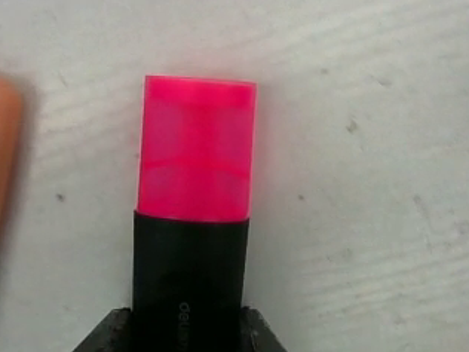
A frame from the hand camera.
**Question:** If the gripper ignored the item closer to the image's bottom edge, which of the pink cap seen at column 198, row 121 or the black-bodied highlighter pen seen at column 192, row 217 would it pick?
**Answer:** the pink cap

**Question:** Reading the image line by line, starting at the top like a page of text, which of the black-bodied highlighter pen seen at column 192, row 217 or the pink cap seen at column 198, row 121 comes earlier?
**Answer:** the pink cap

